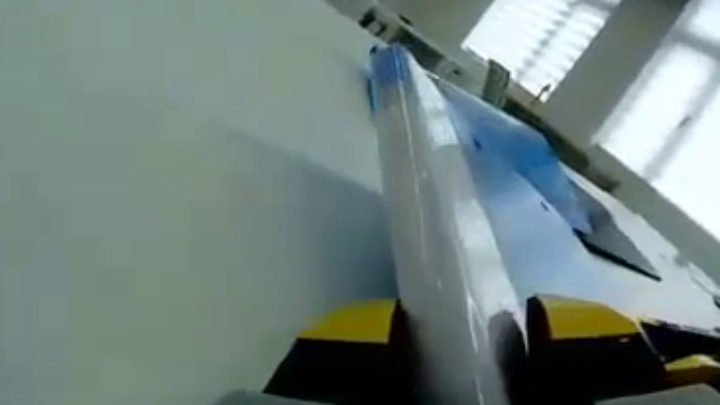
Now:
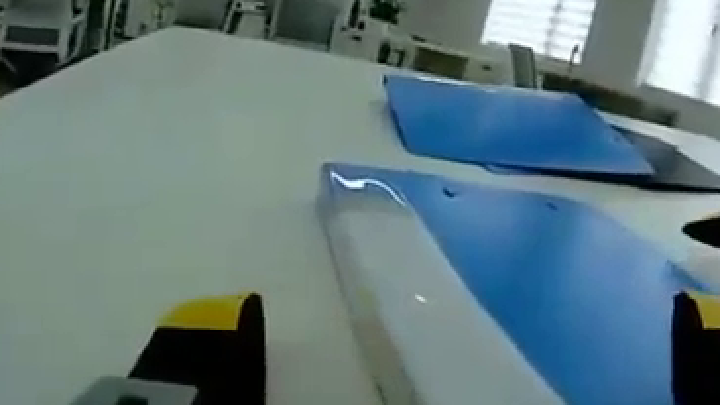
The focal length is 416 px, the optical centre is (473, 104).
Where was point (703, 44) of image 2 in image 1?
[667, 130]
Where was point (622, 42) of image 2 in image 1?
[592, 99]
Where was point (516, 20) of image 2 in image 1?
[501, 39]
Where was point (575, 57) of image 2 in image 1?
[542, 95]
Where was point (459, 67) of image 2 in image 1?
[431, 61]
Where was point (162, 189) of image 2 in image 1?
[136, 74]
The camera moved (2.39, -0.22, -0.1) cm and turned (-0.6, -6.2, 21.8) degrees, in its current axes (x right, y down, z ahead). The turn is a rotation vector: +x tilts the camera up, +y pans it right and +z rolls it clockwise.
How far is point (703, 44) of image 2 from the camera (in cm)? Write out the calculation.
In image 1: (667, 130)
Lens distortion: too large to triangulate
Depth by eye ≈ 254.4 cm
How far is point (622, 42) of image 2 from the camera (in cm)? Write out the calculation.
In image 1: (592, 99)
Lens distortion: too large to triangulate
Depth by eye ≈ 315.0 cm
